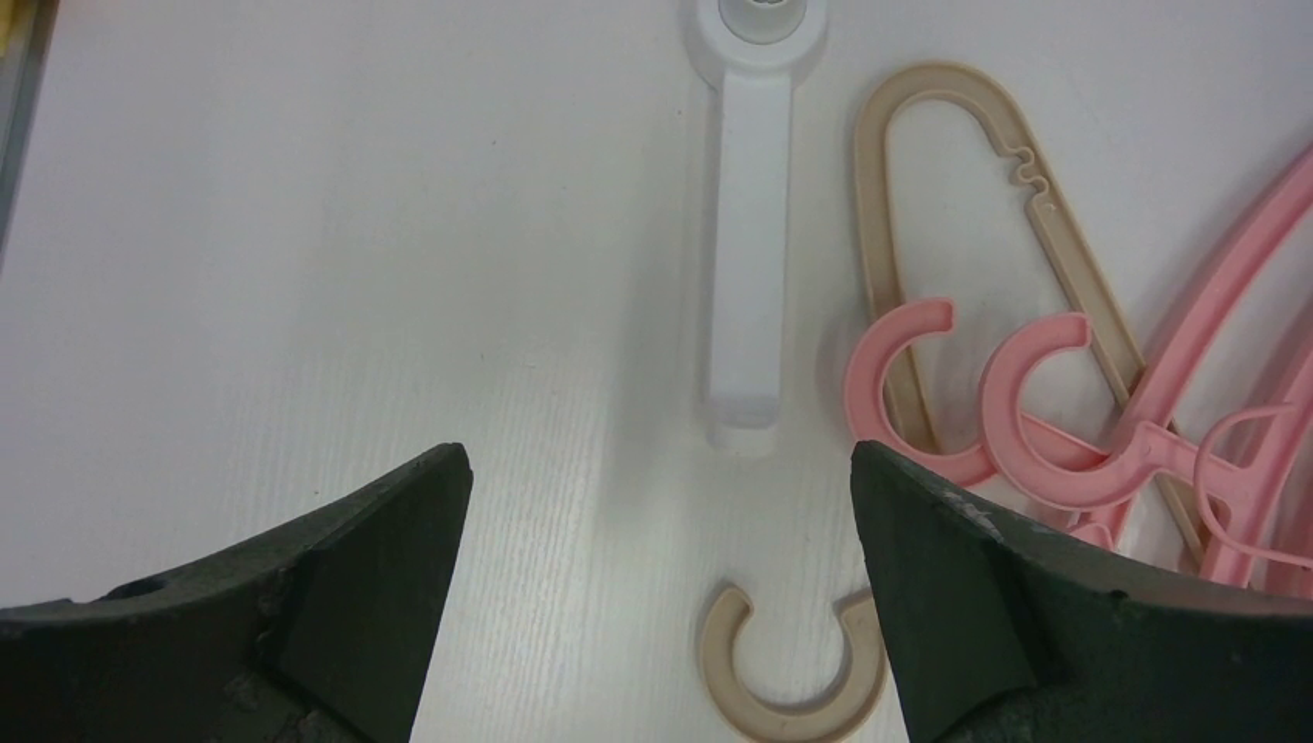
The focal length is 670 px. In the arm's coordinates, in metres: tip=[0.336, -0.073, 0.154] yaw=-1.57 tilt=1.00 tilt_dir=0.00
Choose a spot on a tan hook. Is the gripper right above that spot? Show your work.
Tan hook: pixel (841, 712)
Spot straight below the gripper: (664, 454)
Offset right in the image ≈ 0.073 m
Offset up in the image ≈ -0.108 m
Image right, in the arm's axes = (cos(yaw), sin(yaw)) = (cos(-1.57), sin(-1.57)) = (0.001, -1.000)
Image up, in the arm's axes = (-sin(yaw), cos(yaw)) = (1.000, 0.001)
Move = offset right × image right + offset up × image up = 0.073 × (0.001, -1.000) + (-0.108) × (1.000, 0.001) = (-0.108, -0.073) m
Goal = tip + move = (0.336, -0.073) + (-0.108, -0.073) = (0.228, -0.146) m
Distance to move = √((-0.108)² + (-0.073)²) = 0.130 m
Lined up (within 0.02 m)? 0.130 ≥ 0.02, so no
